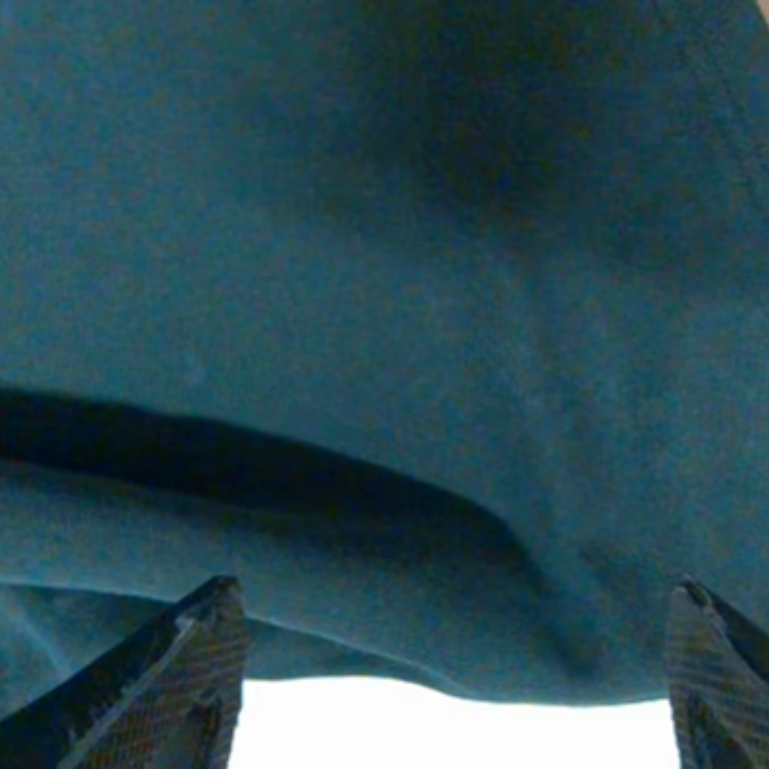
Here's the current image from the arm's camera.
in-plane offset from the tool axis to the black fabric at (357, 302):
0.026 meters left, 0.015 meters up
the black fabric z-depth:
0.181 meters
